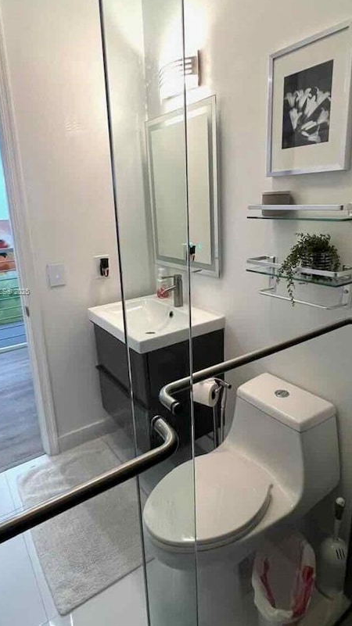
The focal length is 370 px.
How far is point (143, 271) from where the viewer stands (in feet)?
4.10

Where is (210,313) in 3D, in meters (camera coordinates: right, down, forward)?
(0.18, 0.00, 1.90)

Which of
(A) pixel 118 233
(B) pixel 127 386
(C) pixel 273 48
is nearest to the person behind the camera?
(A) pixel 118 233

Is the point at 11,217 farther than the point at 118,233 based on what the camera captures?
Yes

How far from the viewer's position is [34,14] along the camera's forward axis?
163cm

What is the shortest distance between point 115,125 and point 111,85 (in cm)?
11

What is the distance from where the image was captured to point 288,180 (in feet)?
4.42

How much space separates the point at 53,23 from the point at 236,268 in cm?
147

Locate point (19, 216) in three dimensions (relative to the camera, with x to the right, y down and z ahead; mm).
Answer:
(-782, -485, 1804)

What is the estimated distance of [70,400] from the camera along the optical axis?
2.21 metres

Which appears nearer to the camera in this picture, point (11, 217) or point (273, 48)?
point (273, 48)

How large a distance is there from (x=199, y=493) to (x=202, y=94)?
1.66 meters

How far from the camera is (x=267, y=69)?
1.32 m

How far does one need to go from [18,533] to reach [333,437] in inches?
43.4

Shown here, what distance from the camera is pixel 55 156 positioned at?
6.00ft

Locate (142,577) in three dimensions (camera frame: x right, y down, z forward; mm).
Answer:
(-134, 1065, 1550)

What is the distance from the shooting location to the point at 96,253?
2092 mm

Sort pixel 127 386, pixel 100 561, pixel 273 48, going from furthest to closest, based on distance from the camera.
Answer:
1. pixel 127 386
2. pixel 100 561
3. pixel 273 48

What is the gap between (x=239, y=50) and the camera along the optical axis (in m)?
1.41

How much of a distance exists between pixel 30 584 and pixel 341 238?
1.79 meters

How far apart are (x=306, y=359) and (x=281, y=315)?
21 centimetres

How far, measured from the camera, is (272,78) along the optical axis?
1.29m

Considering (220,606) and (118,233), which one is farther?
(220,606)
